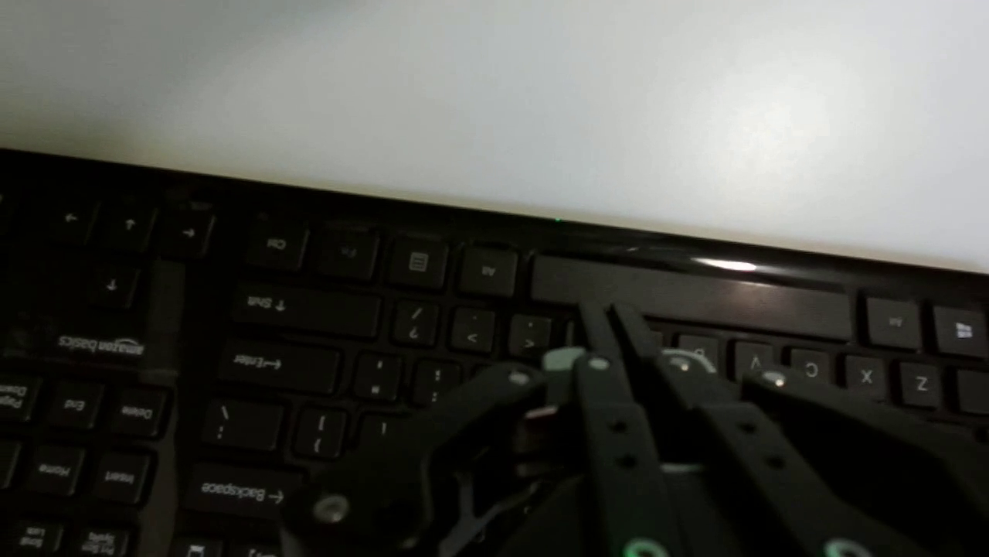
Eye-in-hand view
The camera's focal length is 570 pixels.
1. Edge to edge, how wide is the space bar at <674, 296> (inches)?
Width-wise, the space bar at <674, 296> comes in at 0.6 in.
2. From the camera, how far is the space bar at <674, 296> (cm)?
The depth of the space bar at <674, 296> is 19.4 cm.
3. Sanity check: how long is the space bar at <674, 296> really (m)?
From one end to the other, the space bar at <674, 296> is roughly 0.110 m.
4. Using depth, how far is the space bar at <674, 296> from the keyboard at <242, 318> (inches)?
As the crow flies, the space bar at <674, 296> to the keyboard at <242, 318> is 5.7 in.
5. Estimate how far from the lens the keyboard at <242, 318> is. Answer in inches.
The keyboard at <242, 318> lies at roughly 7.3 in from the camera.
